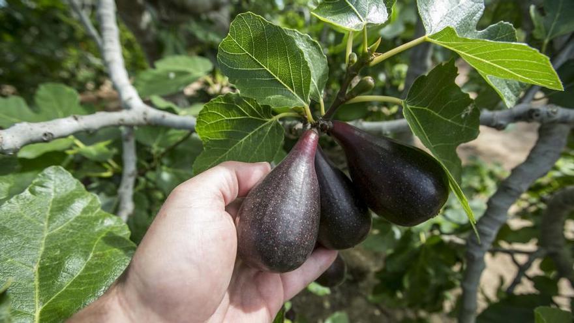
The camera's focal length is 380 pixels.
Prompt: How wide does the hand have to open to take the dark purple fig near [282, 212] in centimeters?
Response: 4.3

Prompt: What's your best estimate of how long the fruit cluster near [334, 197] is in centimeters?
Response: 12.3

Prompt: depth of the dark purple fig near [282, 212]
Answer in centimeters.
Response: 21.1

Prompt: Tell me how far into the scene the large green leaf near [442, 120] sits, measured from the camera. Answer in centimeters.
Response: 23.0

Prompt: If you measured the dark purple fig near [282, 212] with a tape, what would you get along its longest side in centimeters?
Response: 8.3

